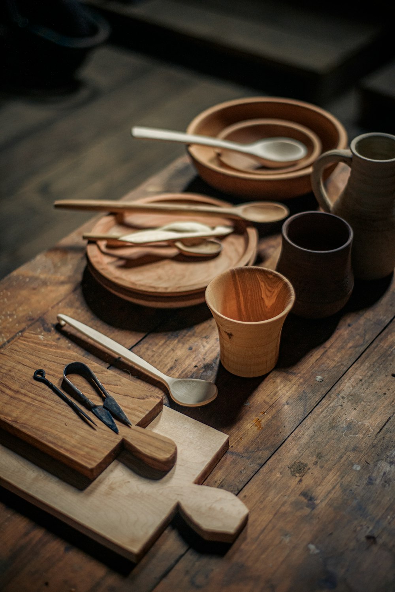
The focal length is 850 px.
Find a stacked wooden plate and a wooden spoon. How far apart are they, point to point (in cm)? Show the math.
Stacked wooden plate: at (166, 261), depth ~ 104.6 cm
Wooden spoon: at (233, 212), depth ~ 107.6 cm
Difference in the image plane ~ 10.5 cm
Depth difference = 107.6 - 104.6 = 3.0 cm
Distance = sqrt(difference in the image plane**2 + depth difference**2) = sqrt(10.5**2 + 3.0**2) = 10.9 cm
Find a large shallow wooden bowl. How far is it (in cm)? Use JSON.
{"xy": [260, 112], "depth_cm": 124.0}
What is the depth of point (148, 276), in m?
1.03
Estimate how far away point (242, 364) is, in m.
0.92
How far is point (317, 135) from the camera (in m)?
1.21
